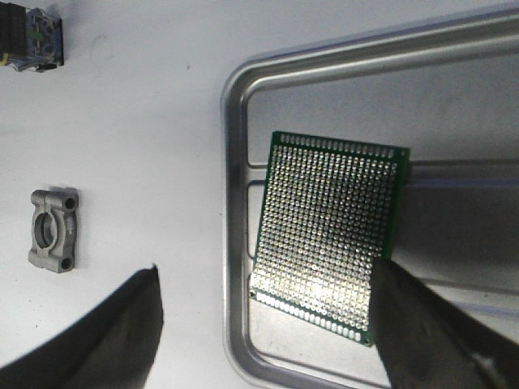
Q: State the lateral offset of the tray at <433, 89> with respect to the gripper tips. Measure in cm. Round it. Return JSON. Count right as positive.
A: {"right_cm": 6}
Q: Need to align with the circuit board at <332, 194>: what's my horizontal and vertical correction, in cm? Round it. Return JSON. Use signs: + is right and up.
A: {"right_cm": 3, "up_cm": 1}
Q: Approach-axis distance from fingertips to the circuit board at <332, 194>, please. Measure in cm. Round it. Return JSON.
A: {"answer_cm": 6}
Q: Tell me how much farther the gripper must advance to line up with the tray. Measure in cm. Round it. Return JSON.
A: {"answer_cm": 5}
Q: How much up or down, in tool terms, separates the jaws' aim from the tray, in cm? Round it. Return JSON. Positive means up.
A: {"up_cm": 5}
